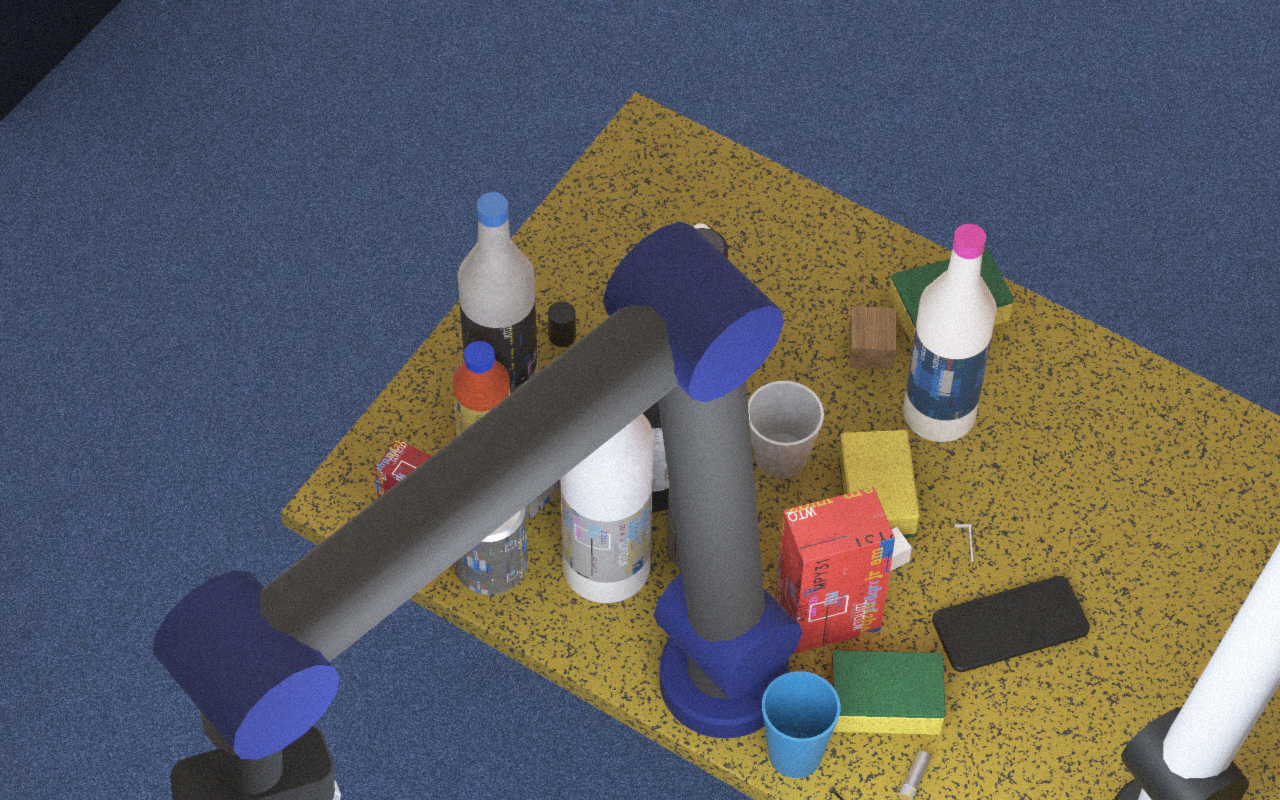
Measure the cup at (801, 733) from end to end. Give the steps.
Actual size ≈ 10.5 cm
Endpoints: (801, 671), (801, 777)
Apparent size = 777 − 671 = 106 px
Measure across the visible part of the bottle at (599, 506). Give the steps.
Actual size ≈ 8.6 cm
Endpoints: (561, 506), (651, 508)
Apparent size = √((651 − 561)² + (508 − 506)²) = 90 px
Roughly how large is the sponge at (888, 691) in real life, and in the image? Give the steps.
Actual size ≈ 10.4 cm
Endpoints: (836, 691), (944, 693)
Apparent size = √((944 − 836)² + (693 − 691)²) = 108 px
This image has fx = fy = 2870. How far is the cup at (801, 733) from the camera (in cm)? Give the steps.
Distance from the camera = focal length × actual size ÷ apparent size = 2870 × 10.5 ÷ 106 = 284.3 cm
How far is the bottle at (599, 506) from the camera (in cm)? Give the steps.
Distance from the camera = focal length × actual size ÷ apparent size = 2870 × 8.6 ÷ 90 = 274.2 cm
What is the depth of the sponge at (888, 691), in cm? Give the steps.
Distance from the camera = focal length × actual size ÷ apparent size = 2870 × 10.4 ÷ 108 = 276.4 cm
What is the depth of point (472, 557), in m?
2.801
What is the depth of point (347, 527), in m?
2.147
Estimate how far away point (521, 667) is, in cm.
363.0
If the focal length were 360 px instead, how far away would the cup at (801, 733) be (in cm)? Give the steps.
Distance from the camera = focal length × actual size ÷ apparent size = 360 × 10.5 ÷ 106 = 35.7 cm
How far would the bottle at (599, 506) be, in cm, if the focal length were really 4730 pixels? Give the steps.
Distance from the camera = focal length × actual size ÷ apparent size = 4730 × 8.6 ÷ 90 = 452.0 cm
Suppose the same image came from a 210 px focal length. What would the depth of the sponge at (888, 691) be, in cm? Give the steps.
Distance from the camera = focal length × actual size ÷ apparent size = 210 × 10.4 ÷ 108 = 20.2 cm
